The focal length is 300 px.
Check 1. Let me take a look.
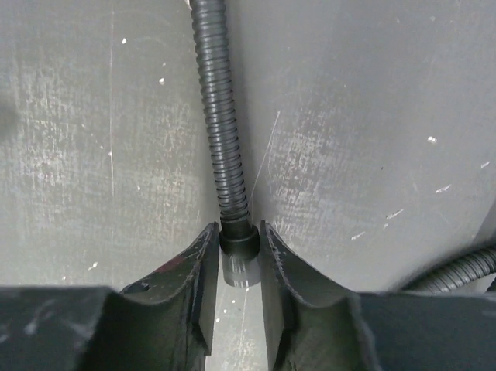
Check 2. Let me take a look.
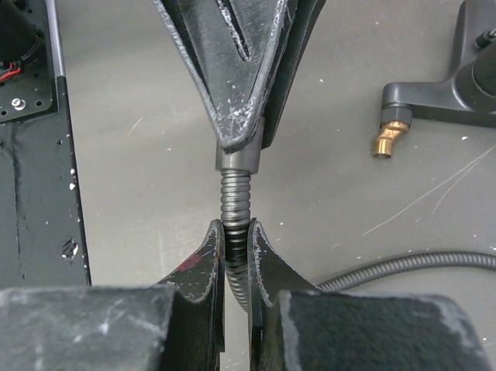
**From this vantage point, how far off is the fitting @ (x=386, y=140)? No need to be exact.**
Around 29 cm.

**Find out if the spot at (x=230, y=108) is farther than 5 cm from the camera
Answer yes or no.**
Yes.

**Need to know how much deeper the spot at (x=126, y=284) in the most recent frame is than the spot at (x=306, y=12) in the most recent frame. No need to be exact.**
Around 16 cm.

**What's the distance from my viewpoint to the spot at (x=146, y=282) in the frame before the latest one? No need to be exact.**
Around 8 cm.

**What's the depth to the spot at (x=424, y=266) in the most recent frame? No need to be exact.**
Around 28 cm.

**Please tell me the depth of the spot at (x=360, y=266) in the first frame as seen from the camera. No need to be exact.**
Around 17 cm.

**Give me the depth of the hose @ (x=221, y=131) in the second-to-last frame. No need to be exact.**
Around 13 cm.

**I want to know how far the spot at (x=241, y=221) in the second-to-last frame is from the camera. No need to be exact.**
Around 14 cm.

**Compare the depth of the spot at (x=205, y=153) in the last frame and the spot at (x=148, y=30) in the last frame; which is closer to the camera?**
The spot at (x=205, y=153) in the last frame.

